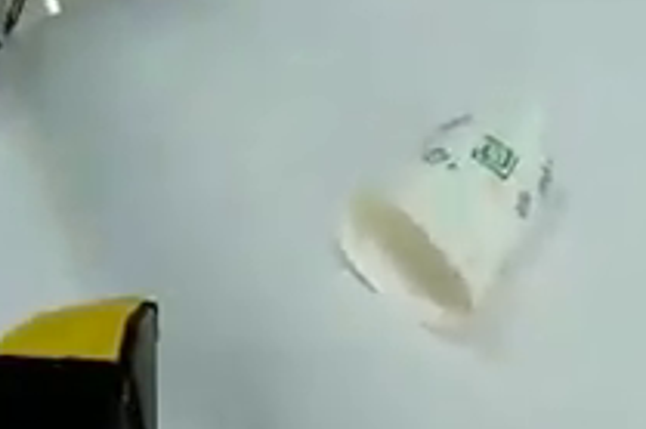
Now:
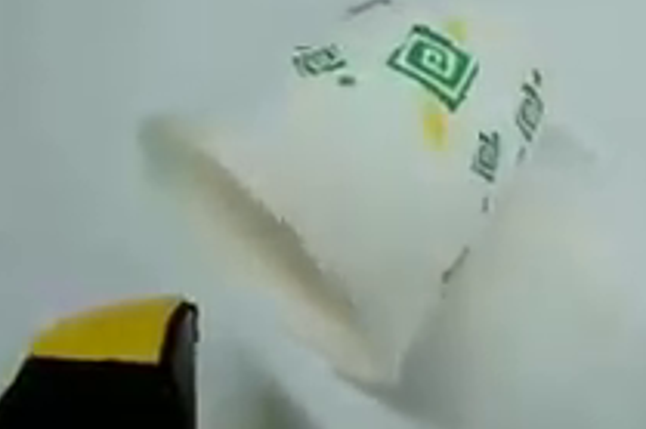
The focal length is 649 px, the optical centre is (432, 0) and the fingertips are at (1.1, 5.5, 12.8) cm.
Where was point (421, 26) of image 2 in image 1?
[488, 135]
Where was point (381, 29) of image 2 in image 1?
[466, 137]
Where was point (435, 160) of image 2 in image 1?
[496, 209]
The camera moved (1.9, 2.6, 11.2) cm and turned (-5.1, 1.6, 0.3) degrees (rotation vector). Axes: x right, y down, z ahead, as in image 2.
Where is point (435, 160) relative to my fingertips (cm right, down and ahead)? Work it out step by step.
Match in image 1: (496, 209)
Lens distortion: too large to triangulate
Depth ≈ 11.7 cm
Right of the camera = (x - centre x) × depth / focal length = (435 - 432) × 11.7 / 649 = 0.1 cm
Down from the camera = (y - centre y) × depth / focal length = (160 - 0) × 11.7 / 649 = 2.9 cm
Offset = (right, down, depth) - fingertips = (0.1, 2.9, 11.7) - (1.1, 5.5, 12.8) = (-1.0, -2.6, -1.1) cm
Between the fingers? no
